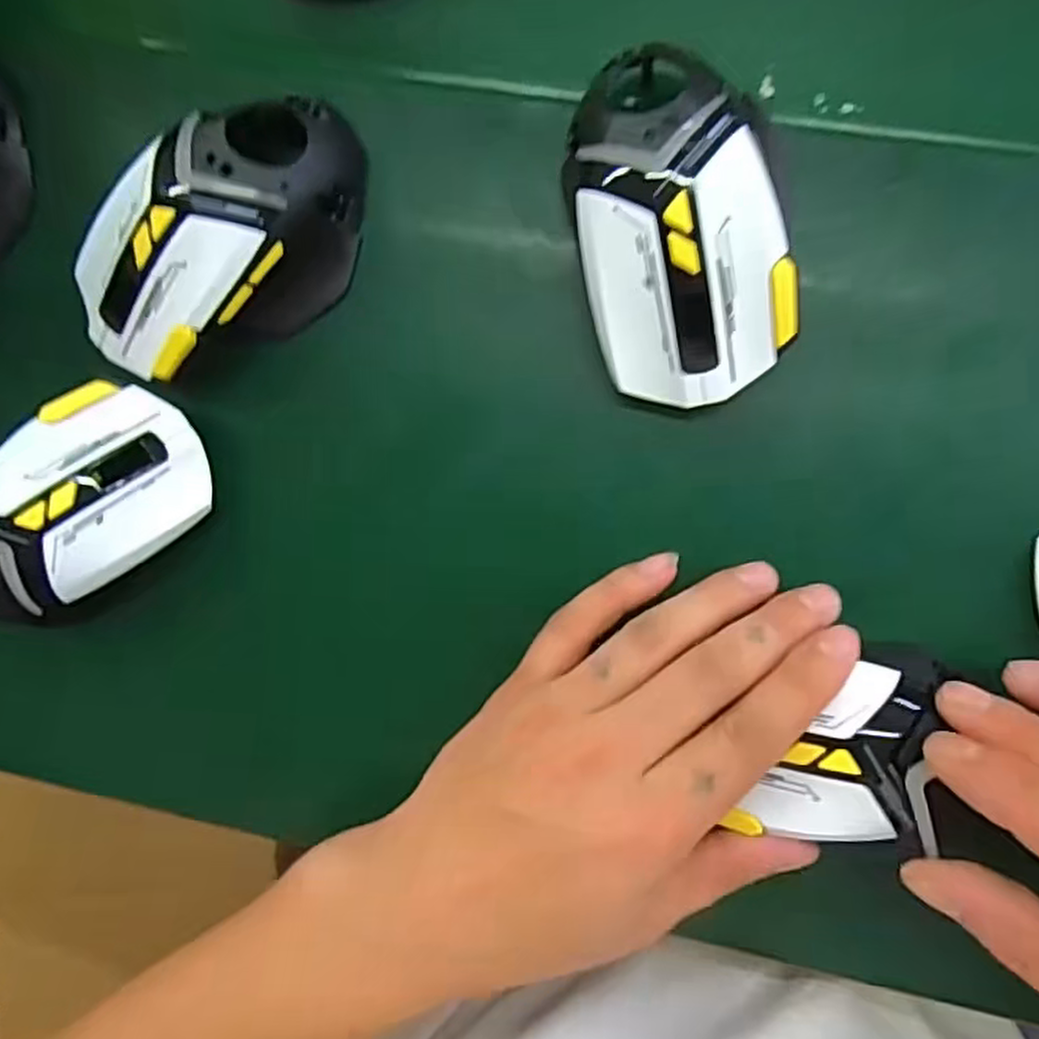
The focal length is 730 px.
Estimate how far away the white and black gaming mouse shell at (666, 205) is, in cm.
24.1
